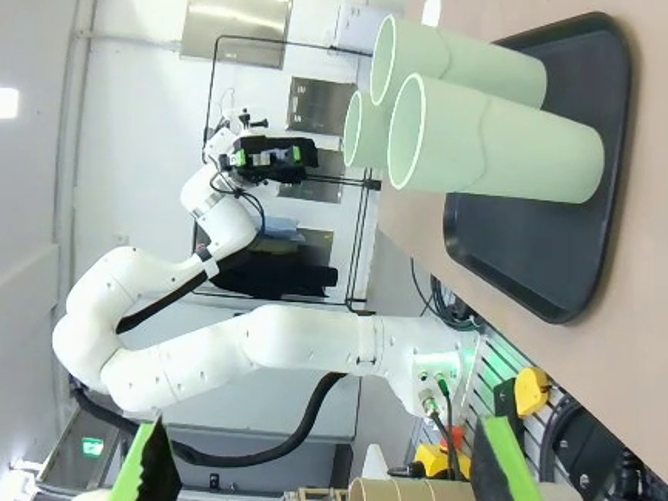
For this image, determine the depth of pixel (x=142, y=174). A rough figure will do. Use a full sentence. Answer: The estimated depth of pixel (x=142, y=174) from the camera is 4.1 m.
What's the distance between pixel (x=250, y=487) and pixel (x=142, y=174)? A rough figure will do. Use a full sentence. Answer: The estimated distance from pixel (x=142, y=174) to pixel (x=250, y=487) is 2.9 m.
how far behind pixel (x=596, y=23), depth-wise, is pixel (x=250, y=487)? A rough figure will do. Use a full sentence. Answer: With pixel (x=596, y=23) set to zero depth, pixel (x=250, y=487) sits at 4.3 m.
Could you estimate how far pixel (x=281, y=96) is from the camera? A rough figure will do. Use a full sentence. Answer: The camera sees pixel (x=281, y=96) at a depth of 4.1 m.
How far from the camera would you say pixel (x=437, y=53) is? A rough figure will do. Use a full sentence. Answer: The camera is separated from pixel (x=437, y=53) by 0.5 m.
